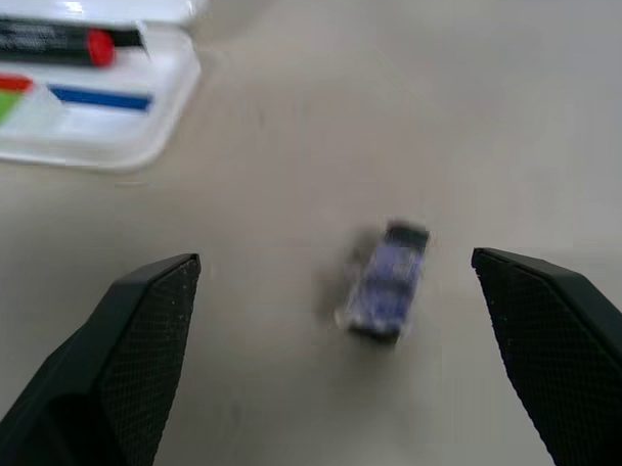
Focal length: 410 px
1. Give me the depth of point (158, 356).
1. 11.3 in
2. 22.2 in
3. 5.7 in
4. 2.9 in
4
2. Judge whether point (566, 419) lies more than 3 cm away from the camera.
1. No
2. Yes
2
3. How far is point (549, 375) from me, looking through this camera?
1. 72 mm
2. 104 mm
1
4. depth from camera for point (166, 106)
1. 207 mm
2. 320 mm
1
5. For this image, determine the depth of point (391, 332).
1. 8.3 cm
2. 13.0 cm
2
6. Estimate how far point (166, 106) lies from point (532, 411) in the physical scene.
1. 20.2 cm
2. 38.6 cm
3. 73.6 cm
1
